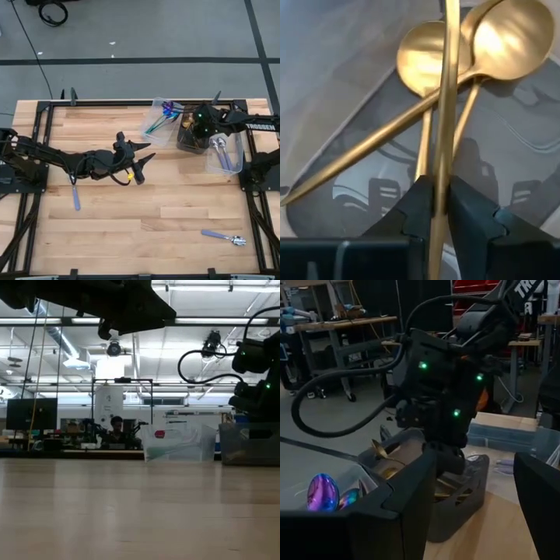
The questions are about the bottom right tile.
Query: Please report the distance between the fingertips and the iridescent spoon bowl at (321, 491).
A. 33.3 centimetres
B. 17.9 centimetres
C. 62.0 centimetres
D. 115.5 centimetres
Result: A
